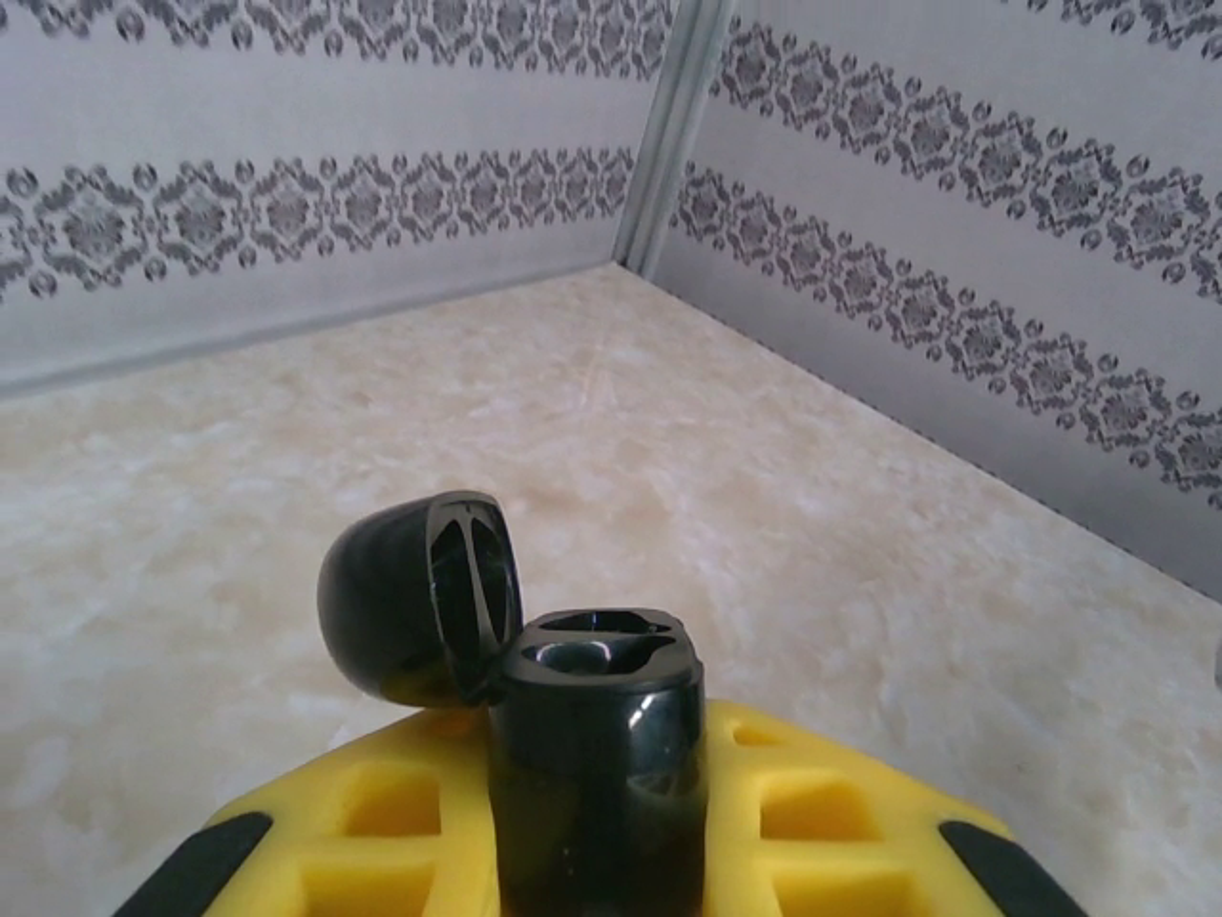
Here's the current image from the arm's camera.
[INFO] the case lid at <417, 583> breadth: 2 centimetres
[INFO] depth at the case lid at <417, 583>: 6 centimetres
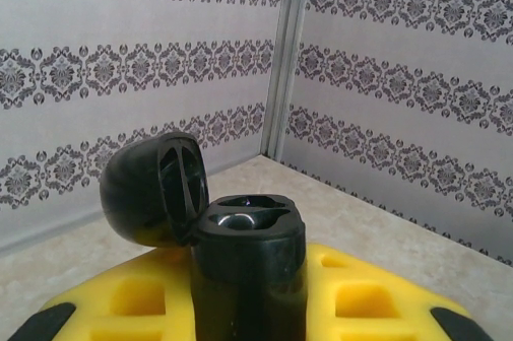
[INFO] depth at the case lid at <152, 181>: 7 centimetres
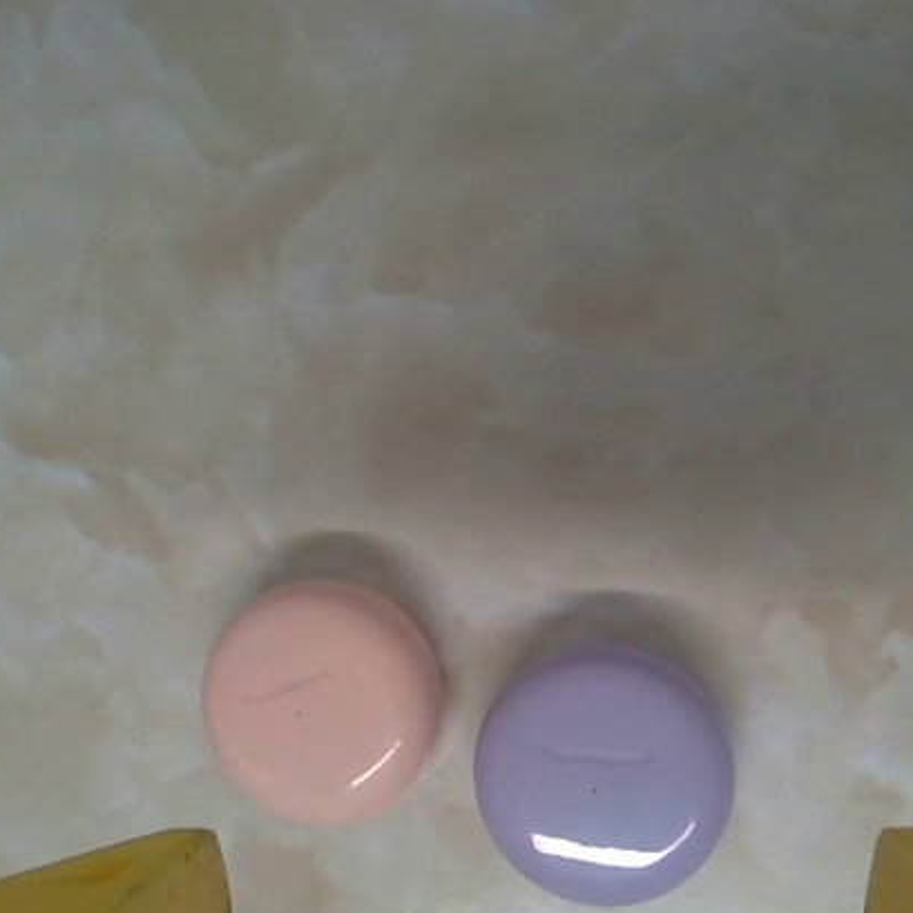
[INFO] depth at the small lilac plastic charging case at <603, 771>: 16 centimetres
